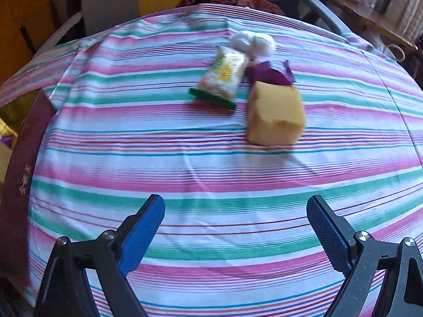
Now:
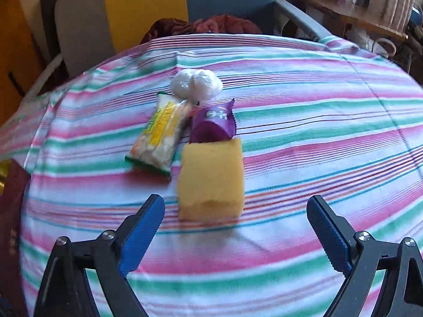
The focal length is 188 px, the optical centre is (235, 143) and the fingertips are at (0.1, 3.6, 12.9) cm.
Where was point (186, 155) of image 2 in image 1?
[260, 89]
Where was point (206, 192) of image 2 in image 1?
[280, 115]
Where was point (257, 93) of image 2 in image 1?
[298, 62]
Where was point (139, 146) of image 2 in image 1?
[208, 80]
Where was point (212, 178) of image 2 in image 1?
[283, 107]
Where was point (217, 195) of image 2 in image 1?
[288, 118]
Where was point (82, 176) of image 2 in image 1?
[132, 105]
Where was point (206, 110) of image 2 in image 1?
[270, 62]
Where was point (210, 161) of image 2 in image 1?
[279, 96]
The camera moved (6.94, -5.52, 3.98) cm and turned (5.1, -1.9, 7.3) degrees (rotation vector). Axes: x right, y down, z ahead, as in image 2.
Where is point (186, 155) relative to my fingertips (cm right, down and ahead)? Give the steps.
Match in image 1: (260, 89)
Lens distortion: small
Corrected for the turn = (260, 89) rotated by (-5.1, 1.9, -7.3) degrees = (260, 103)
Disparity in x = 260 − 186 = 74 px
Pixels from centre = 260 − 235 = 25 px
Depth = (focal length × move right − pixels from centre × move ahead) ÷ disparity = (188 × 6.94 − 25 × 3.98) ÷ 74 = (1304.72 − 99.5) ÷ 74 = 1205.22 ÷ 74 = 16.3 cm
Right of the camera = (x − centre x) × depth ÷ focal length = (186 − 235) × 16.3 ÷ 188 = -4.2 cm
Down from the camera = (y − centre y) × depth ÷ focal length = (155 − 143) × 16.3 ÷ 188 = 1.0 cm
Offset = (right, down, depth) − fingertips = (-4.2, 1.0, 16.3) − (0.1, 3.6, 12.9) = (-4.3, -2.6, 3.4) cm
Would the fingertips close on that exact spot? no
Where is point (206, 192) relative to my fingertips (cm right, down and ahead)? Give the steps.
Match in image 1: (280, 115)
Lens distortion: small
Corrected for the turn = (280, 115) rotated by (-5.1, 1.9, -7.3) degrees = (283, 126)
Disparity in x = 283 − 206 = 77 px
Pixels from centre = 283 − 235 = 48 px
Depth = (focal length × move right − pixels from centre × move ahead) ÷ disparity = (188 × 6.94 − 48 × 3.98) ÷ 77 = (1304.72 − 191.04) ÷ 77 = 1113.68 ÷ 77 = 14.5 cm
Right of the camera ≈ -2.3 cm
Down from the camera ≈ 3.9 cm
Offset = (right, down, depth) − fingertips = (-2.3, 3.9, 14.5) − (0.1, 3.6, 12.9) = (-2.4, 0.3, 1.6) cm
Would the fingertips close on that exact spot? maybe
